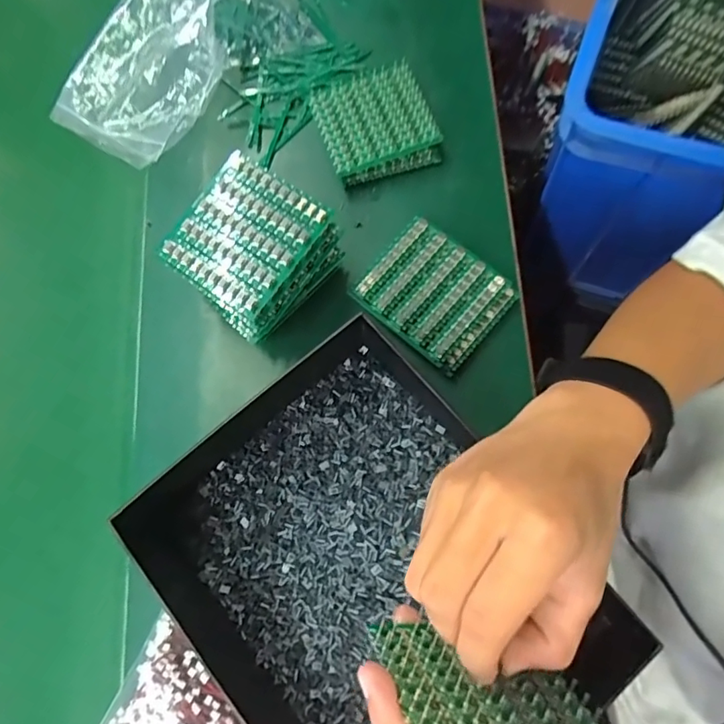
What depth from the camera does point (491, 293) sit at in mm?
376

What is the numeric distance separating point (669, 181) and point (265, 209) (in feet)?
1.38

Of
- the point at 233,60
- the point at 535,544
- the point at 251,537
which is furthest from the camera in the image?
the point at 233,60

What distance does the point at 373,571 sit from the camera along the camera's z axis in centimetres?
29.8

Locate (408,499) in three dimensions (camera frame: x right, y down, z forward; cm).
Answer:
(2.8, 8.2, 31.1)

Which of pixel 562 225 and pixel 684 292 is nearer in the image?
pixel 684 292

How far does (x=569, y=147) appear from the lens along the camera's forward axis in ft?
1.71

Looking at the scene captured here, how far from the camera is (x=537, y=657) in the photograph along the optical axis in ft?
0.71

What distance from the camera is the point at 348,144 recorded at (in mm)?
416

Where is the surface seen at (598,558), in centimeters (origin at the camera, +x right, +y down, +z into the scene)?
(9.9, 8.2, 21.7)

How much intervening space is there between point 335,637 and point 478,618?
13.8cm

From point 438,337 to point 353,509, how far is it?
0.14 m

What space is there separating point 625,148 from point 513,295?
222 millimetres

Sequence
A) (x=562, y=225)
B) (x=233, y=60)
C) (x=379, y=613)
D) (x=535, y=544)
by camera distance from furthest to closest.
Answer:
(x=562, y=225)
(x=233, y=60)
(x=379, y=613)
(x=535, y=544)

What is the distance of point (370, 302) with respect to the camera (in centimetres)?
38.1

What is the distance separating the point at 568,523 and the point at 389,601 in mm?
138

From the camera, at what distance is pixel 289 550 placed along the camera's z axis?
1.042ft

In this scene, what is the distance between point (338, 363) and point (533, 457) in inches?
6.56

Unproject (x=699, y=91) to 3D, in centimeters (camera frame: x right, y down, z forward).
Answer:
(39.8, -31.9, 61.5)

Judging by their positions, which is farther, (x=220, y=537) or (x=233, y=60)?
(x=233, y=60)

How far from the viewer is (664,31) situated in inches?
25.52

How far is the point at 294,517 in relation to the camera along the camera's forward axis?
32.2 cm

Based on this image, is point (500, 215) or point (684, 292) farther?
point (500, 215)
